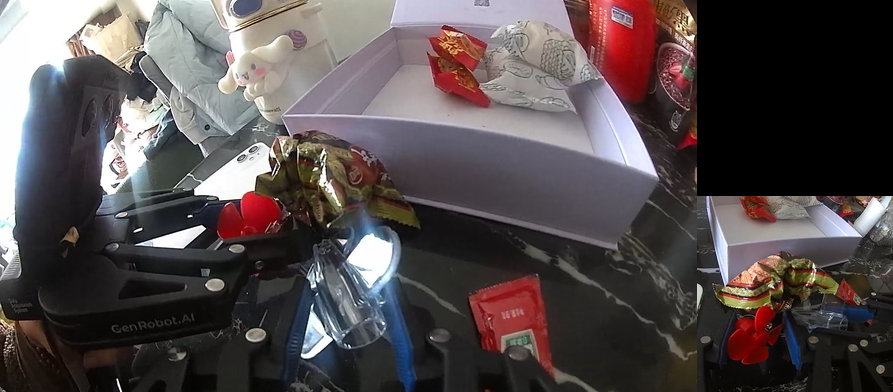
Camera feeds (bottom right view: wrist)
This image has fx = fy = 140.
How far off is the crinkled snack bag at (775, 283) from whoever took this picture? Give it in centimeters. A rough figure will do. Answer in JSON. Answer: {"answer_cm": 9}
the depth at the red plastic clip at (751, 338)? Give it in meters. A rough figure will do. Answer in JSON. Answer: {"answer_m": 0.09}
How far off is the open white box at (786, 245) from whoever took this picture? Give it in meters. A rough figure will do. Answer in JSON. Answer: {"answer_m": 0.13}
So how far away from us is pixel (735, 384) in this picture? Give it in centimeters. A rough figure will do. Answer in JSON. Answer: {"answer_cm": 9}
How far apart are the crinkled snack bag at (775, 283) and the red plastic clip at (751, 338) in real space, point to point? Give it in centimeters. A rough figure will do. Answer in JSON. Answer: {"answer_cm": 4}
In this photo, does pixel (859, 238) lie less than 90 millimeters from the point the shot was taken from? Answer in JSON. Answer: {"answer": false}
